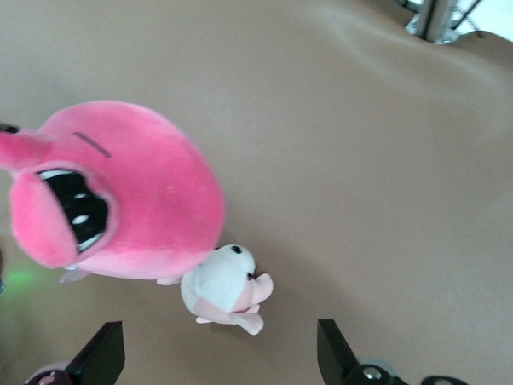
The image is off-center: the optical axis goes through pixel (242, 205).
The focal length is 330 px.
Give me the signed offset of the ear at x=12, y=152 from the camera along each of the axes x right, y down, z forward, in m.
(-0.135, -0.031, 0.192)
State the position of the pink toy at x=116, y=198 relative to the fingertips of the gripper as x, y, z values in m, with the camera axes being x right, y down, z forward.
(-0.066, -0.064, 0.037)
